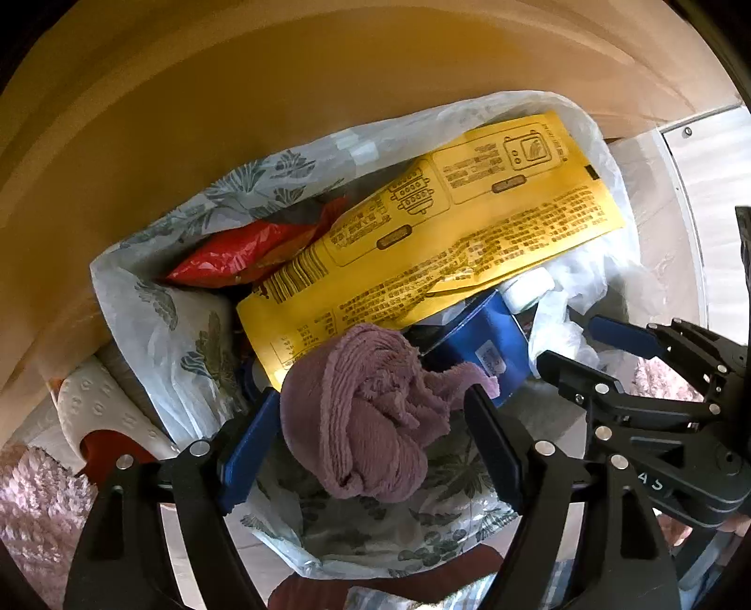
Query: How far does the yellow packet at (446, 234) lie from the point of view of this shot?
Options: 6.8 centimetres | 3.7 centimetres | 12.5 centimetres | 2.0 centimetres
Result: 12.5 centimetres
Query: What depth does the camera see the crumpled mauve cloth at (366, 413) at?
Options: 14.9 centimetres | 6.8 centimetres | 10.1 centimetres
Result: 10.1 centimetres
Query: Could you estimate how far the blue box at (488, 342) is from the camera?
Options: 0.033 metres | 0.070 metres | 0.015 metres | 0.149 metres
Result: 0.149 metres
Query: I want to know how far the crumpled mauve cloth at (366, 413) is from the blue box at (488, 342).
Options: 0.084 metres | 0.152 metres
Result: 0.084 metres
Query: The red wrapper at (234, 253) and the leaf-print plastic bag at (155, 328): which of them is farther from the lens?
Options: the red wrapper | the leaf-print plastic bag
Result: the red wrapper
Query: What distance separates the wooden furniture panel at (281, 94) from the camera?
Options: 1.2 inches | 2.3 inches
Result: 2.3 inches
